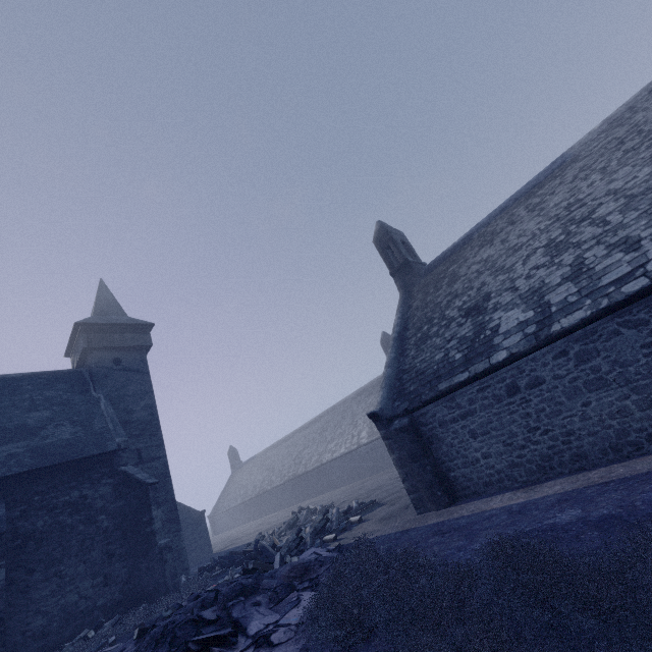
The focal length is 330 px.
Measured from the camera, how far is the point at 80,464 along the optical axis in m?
14.7

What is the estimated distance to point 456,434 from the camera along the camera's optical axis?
9.36 metres

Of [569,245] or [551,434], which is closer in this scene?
[551,434]

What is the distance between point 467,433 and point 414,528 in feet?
9.59

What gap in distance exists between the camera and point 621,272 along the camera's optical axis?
7.16 metres

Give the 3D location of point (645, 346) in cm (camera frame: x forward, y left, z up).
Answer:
(663, -650, -42)

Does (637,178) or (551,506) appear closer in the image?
(551,506)

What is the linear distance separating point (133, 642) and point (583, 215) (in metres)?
16.5

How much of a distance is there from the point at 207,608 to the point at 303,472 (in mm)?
32471

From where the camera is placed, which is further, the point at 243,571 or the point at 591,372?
the point at 243,571

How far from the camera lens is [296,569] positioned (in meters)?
8.19

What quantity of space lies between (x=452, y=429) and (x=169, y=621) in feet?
27.1

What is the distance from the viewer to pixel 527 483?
8133mm

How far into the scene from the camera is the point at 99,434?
53.0 ft

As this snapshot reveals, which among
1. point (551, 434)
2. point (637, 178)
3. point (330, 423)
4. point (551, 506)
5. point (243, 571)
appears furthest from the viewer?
point (330, 423)

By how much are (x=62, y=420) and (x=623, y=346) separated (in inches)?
868

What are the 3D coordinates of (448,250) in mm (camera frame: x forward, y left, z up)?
(15867, -5975, 3694)

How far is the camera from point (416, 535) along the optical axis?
26.6 ft

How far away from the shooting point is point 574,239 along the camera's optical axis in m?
9.06

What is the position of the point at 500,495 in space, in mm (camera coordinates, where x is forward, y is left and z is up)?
(8188, -4388, -4260)

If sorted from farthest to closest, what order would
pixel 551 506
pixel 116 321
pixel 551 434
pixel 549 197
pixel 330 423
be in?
pixel 330 423 → pixel 116 321 → pixel 549 197 → pixel 551 434 → pixel 551 506

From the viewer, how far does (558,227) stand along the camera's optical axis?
9.96 metres

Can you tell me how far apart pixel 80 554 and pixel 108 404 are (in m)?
7.14
